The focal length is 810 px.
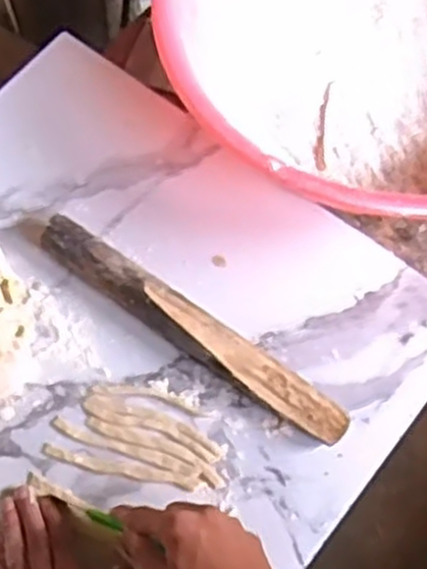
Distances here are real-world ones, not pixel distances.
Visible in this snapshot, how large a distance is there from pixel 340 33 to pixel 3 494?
0.57 m

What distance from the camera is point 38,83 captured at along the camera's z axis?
816 mm

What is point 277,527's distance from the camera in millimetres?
631

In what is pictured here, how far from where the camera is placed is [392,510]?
145.9 cm

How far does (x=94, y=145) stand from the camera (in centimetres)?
79.1

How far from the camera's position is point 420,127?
2.645 ft

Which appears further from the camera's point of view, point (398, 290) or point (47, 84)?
point (47, 84)

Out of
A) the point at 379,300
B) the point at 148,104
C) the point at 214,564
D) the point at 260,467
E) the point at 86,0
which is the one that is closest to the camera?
the point at 214,564

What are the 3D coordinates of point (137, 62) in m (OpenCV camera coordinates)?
(-0.074, -0.213, 0.819)

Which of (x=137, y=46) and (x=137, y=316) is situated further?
(x=137, y=46)

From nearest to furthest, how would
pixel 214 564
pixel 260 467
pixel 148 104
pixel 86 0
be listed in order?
pixel 214 564 → pixel 260 467 → pixel 148 104 → pixel 86 0

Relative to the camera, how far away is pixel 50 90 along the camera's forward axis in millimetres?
815

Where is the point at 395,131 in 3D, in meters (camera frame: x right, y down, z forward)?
(0.177, -0.146, 0.804)

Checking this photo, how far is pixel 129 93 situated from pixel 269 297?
251 mm

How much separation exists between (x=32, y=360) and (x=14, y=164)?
0.671 ft

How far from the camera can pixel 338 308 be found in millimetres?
718

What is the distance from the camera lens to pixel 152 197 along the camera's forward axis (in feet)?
2.47

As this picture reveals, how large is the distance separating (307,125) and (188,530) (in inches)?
16.98

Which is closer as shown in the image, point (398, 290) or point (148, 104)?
point (398, 290)

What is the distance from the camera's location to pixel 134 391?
0.67 meters

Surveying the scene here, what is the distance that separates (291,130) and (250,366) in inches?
10.17

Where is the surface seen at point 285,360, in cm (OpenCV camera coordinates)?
(6.2, 6.6, 69.0)

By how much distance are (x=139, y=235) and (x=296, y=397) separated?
8.21 inches
